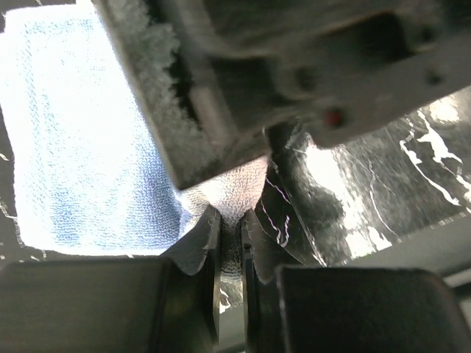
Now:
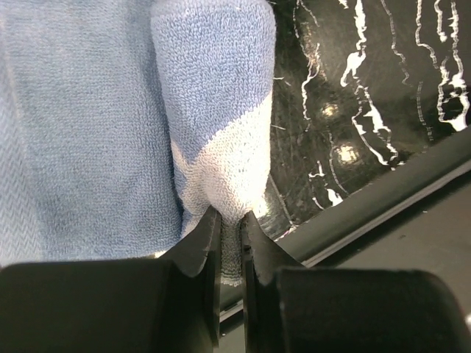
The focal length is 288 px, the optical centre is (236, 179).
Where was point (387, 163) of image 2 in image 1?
[458, 203]
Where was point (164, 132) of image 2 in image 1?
hidden
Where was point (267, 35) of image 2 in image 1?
hidden
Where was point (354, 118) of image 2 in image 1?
[403, 143]
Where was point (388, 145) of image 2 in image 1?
[459, 178]
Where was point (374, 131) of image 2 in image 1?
[436, 159]
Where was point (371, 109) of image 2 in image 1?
[428, 132]
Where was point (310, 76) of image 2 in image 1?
hidden
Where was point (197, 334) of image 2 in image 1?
on the gripper
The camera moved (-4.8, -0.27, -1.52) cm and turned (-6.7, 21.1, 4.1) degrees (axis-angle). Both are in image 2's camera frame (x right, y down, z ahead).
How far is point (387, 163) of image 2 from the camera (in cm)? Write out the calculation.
Same point in image 1: (458, 203)
Lens distortion: small
Corrected for the turn = (458, 203) rotated by (6.7, -21.1, -4.1) degrees = (321, 158)
Parallax in x = 321 − 387 = -66 px
Pixels from centre = 321 − 236 = 85 px
Depth = (focal length × move right − pixels from centre × move ahead) ÷ parallax = (288 × (-4.8) − 85 × (-1.52)) ÷ (-66) = (-1382.4 − (-129.2)) ÷ (-66) = -1253.2 ÷ (-66) = 19.0 cm
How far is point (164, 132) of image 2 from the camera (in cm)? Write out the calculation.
Same point in image 1: hidden, so can't triangulate
Depth ≈ 15.3 cm
